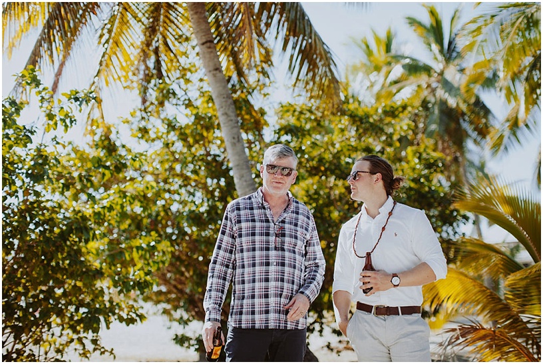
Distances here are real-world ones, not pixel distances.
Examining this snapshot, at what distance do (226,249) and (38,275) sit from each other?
11.3 ft

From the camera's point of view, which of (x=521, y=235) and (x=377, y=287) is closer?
(x=377, y=287)

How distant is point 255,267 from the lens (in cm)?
329

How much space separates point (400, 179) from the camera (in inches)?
132

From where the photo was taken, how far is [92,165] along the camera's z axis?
249 inches

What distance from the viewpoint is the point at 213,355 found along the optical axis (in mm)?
3068

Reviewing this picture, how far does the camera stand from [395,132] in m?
9.88

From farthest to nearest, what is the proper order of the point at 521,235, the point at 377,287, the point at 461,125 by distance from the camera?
the point at 461,125
the point at 521,235
the point at 377,287

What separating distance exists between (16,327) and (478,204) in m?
5.44

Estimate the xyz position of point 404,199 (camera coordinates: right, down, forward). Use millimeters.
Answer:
(2269, 289, 8961)

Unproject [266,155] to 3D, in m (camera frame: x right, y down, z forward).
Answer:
(-0.03, -0.17, 3.48)

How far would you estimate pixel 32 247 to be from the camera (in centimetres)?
592

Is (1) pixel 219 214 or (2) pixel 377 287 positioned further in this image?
(1) pixel 219 214

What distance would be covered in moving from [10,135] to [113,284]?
2186 mm

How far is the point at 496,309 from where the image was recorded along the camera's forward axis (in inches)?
228

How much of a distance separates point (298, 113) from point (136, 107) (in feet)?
9.10

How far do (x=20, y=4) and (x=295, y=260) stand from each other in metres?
6.31

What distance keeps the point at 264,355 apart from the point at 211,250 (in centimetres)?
531

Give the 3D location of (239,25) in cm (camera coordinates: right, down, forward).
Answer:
(-46, -227, 762)

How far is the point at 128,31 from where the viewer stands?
7938 millimetres

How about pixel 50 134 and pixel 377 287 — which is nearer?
pixel 377 287

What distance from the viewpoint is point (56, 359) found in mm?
6441

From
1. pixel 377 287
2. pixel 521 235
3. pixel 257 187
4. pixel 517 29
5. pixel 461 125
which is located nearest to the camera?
pixel 377 287
